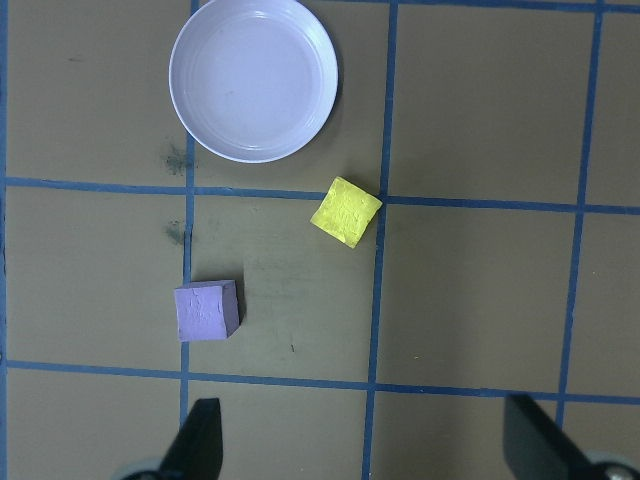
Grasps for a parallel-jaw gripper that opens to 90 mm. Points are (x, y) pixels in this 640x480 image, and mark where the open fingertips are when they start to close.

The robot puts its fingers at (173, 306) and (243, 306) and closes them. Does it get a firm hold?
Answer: Yes

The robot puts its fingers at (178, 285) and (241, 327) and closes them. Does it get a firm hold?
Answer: Yes

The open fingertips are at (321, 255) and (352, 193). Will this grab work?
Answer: No

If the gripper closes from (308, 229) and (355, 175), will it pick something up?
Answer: Yes

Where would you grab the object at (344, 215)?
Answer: [[317, 194], [373, 229]]

